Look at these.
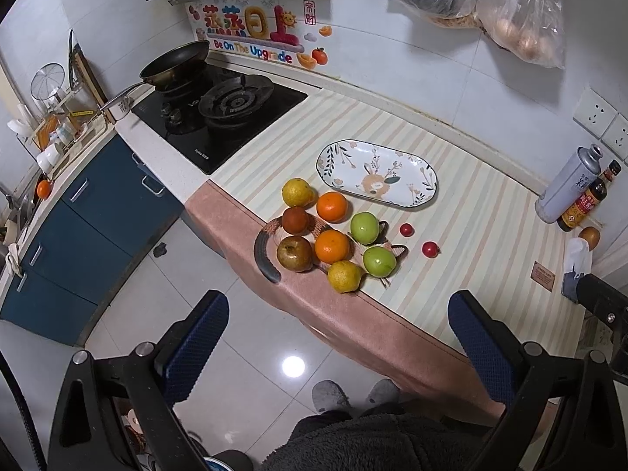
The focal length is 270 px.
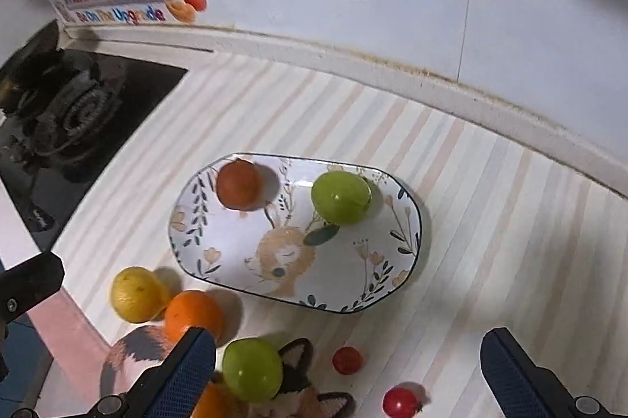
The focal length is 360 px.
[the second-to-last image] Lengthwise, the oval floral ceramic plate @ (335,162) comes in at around twenty-eight centimetres.
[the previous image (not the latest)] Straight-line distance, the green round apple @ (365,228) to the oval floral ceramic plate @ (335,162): twenty-one centimetres.
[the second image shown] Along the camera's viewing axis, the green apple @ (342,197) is thirty-three centimetres out.
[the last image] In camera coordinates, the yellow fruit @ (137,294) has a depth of thirty-one centimetres.
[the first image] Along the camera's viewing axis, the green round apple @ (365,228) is fifty centimetres out.
